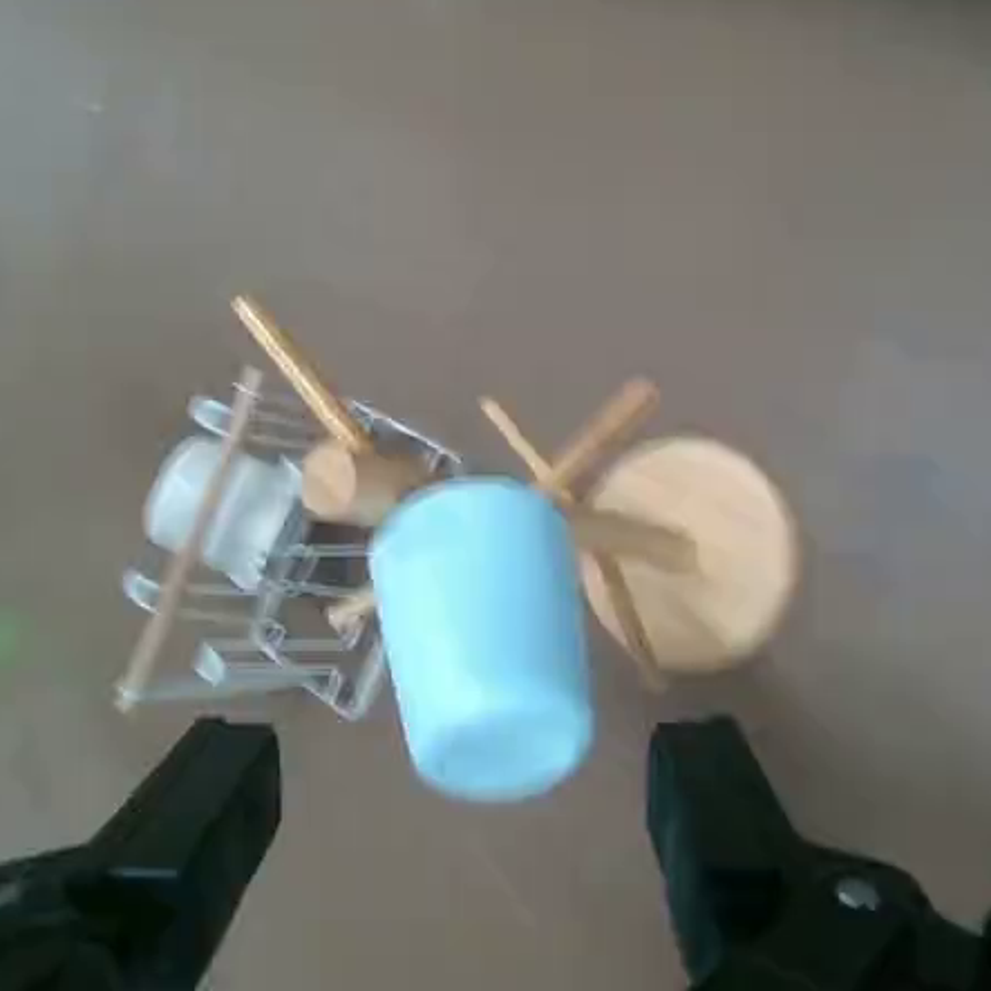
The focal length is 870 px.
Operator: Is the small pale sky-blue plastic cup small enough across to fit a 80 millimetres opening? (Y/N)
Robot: Y
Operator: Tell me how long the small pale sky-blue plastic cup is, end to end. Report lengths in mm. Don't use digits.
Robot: One hundred three millimetres
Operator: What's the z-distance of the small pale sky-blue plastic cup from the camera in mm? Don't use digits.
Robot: Two hundred seventy-five millimetres
